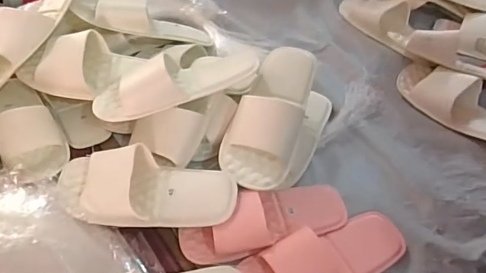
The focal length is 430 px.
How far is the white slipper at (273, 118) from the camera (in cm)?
64.2
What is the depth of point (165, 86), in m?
0.626
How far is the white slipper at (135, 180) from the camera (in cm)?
59.8
